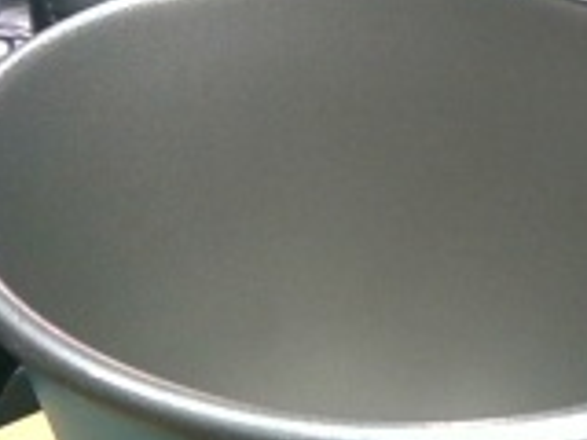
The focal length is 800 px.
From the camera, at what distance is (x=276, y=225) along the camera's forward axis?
4.38 inches

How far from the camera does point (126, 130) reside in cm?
9.3

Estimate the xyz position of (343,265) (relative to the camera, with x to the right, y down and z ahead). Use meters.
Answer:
(0.007, 0.007, 0.117)

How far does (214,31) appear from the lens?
0.316 feet

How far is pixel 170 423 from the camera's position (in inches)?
1.96

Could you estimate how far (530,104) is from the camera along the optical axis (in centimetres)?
9.7

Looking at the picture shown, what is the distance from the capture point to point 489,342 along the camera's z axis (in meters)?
0.112

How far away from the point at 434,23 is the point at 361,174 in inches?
0.91

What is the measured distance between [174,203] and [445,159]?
0.118 feet

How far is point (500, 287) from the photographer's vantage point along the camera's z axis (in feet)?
0.353

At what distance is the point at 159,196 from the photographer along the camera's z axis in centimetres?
9.9

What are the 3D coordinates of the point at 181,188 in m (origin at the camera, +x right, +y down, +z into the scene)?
(-0.014, -0.004, 0.100)

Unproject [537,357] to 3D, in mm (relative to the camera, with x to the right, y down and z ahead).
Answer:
(31, 18, 105)

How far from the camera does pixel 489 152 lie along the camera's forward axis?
0.102 meters
